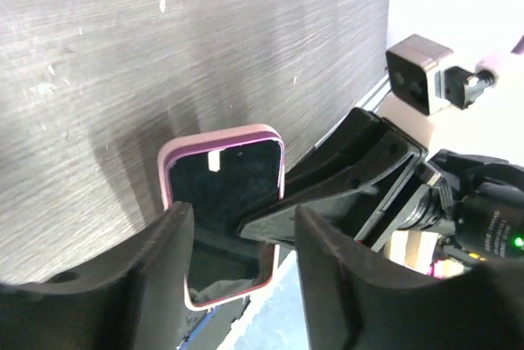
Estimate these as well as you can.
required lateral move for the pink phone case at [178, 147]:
left
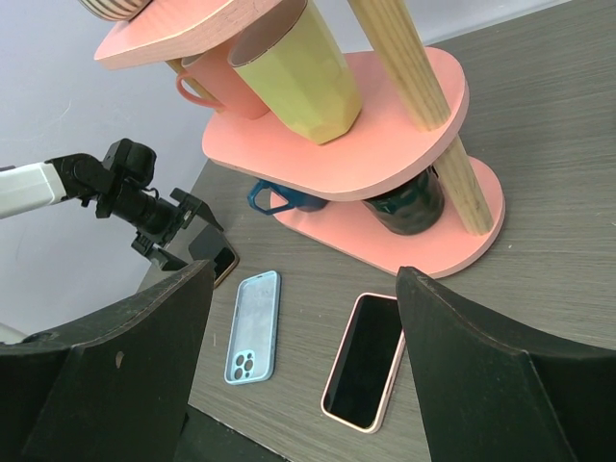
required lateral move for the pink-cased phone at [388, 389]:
right
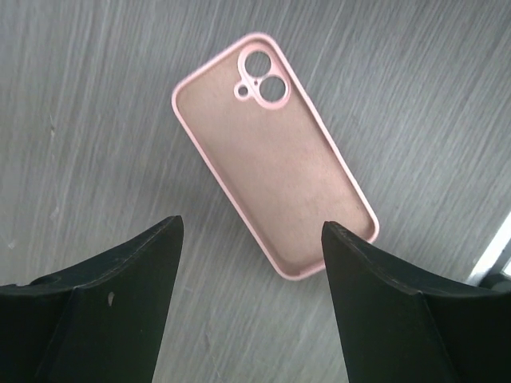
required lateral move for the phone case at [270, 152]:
right
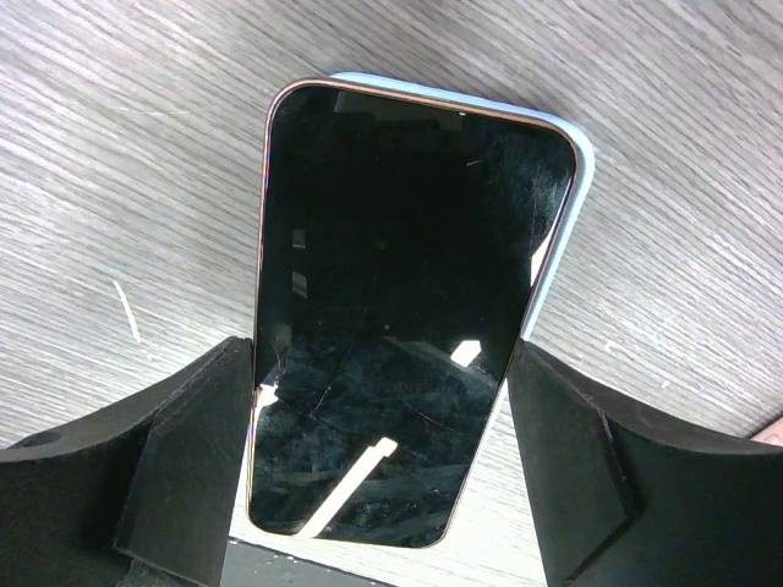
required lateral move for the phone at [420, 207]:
right
